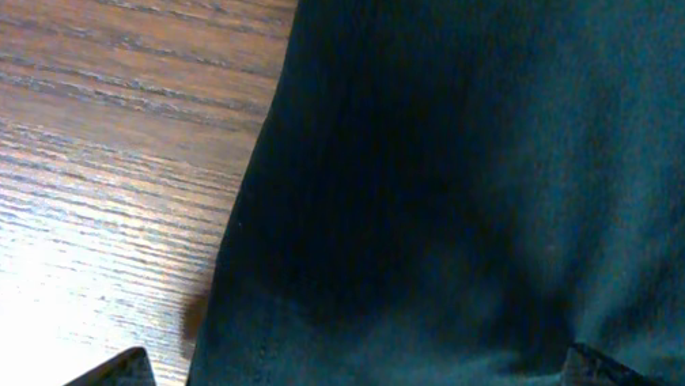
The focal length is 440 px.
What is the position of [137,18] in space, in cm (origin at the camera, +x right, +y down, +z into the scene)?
(-4.0, -3.5, 9.0)

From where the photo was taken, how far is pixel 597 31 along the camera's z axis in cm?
8.8

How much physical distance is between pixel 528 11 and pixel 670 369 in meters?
0.089

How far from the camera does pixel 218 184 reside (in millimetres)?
97

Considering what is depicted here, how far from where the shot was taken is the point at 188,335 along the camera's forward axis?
10.5cm

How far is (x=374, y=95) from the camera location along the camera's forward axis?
0.093 metres

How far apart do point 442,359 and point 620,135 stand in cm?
6.3

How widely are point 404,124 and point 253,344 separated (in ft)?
0.198

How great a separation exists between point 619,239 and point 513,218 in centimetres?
2.5

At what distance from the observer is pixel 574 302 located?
0.319 feet

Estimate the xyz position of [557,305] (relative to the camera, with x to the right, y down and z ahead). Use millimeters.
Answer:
(49, 26, 97)

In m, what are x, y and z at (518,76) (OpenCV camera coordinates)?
(0.036, -0.024, 0.090)

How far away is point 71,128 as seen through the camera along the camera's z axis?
0.312ft

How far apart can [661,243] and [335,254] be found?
0.073 metres

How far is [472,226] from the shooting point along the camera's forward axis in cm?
9.6

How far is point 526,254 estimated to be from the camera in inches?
3.79

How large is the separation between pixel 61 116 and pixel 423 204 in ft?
0.257

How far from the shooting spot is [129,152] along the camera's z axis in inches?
3.77
